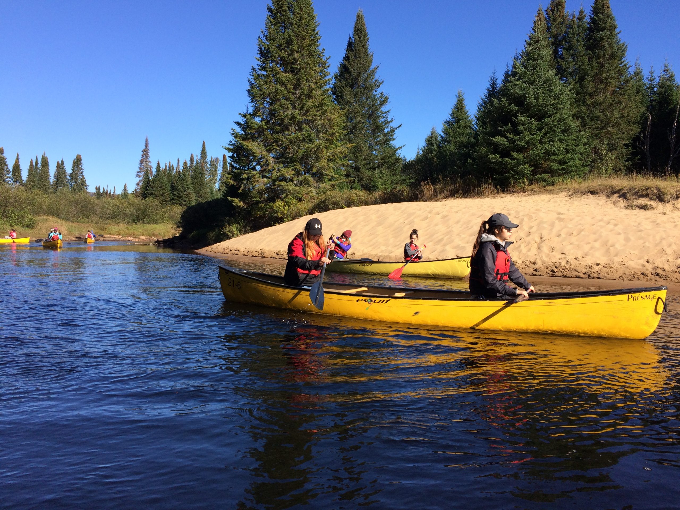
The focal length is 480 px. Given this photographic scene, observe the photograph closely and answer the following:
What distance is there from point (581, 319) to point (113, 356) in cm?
675

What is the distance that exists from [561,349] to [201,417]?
16.6 feet

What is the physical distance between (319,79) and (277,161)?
721cm

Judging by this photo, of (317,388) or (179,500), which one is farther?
(317,388)

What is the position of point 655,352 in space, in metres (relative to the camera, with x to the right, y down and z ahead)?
(4.38, 1.34, 6.69)

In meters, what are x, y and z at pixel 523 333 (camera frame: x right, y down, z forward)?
(2.89, 1.24, 7.61)

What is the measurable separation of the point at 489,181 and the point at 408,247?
33.9ft

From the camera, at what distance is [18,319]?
335 inches

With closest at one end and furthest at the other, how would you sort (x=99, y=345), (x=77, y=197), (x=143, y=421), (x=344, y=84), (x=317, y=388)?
(x=143, y=421) → (x=317, y=388) → (x=99, y=345) → (x=344, y=84) → (x=77, y=197)

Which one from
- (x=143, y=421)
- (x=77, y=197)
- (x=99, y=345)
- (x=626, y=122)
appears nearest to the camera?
(x=143, y=421)

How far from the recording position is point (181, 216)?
163ft

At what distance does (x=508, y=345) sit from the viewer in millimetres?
7047

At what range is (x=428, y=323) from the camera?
8078 millimetres

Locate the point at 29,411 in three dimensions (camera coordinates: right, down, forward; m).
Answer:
(-2.90, 1.47, 4.51)

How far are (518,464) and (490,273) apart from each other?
145 inches

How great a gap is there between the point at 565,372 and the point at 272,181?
30.1m

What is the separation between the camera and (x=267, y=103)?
35250mm

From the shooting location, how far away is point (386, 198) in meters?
28.0

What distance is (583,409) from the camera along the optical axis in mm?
4625

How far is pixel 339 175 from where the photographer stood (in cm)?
3838

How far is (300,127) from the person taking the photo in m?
36.2

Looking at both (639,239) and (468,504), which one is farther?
(639,239)

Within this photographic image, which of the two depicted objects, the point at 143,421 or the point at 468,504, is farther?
the point at 143,421
